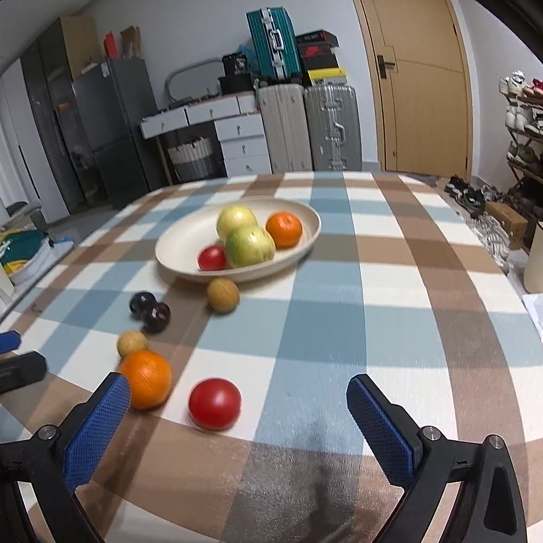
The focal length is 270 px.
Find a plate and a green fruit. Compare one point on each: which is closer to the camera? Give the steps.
Plate: at (178, 249), depth ≈ 33.1 cm
Green fruit: at (250, 245), depth ≈ 23.4 cm
Comparison: 23.4 < 33.1
Closer to the camera: green fruit
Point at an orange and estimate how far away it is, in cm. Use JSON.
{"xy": [149, 373], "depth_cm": 15.9}
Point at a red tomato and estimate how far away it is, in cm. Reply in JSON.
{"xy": [214, 399], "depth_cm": 14.4}
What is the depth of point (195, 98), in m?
1.786
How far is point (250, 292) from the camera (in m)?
0.252
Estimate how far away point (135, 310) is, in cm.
24.3
